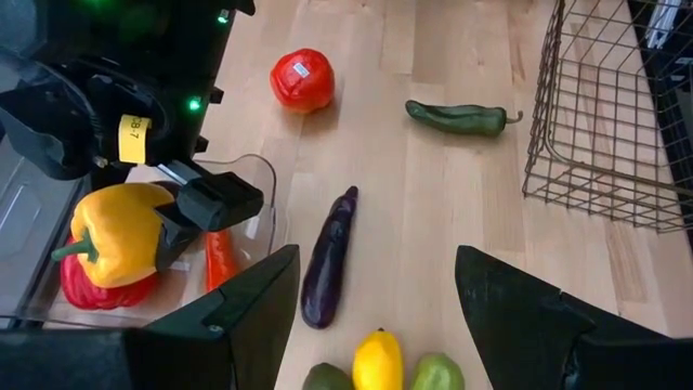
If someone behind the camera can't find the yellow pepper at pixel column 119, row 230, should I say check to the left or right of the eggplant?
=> left
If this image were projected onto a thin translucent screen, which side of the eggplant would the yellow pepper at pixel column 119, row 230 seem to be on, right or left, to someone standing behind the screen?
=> right
